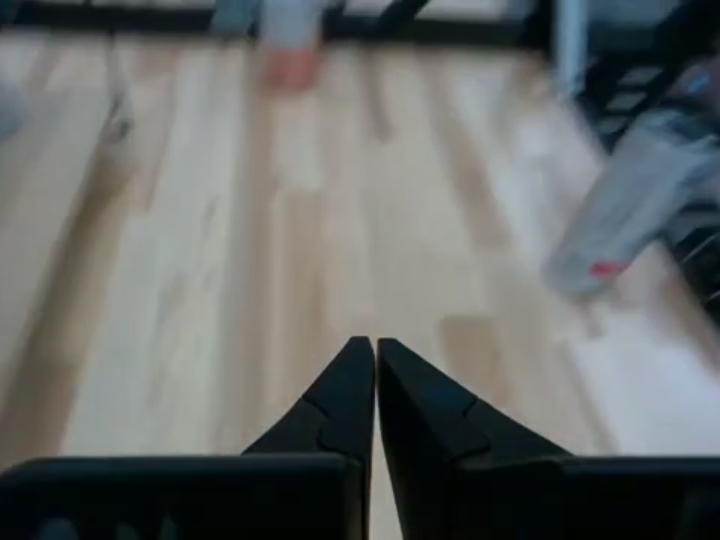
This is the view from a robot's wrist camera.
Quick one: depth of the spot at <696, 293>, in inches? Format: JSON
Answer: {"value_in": 17.0}
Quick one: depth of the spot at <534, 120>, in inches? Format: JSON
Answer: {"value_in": 23.4}
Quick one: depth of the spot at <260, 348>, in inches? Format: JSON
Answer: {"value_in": 13.7}
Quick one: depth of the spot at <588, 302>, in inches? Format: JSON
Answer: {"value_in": 16.9}
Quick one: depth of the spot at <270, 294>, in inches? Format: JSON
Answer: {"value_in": 14.8}
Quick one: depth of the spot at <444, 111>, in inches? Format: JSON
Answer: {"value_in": 22.6}
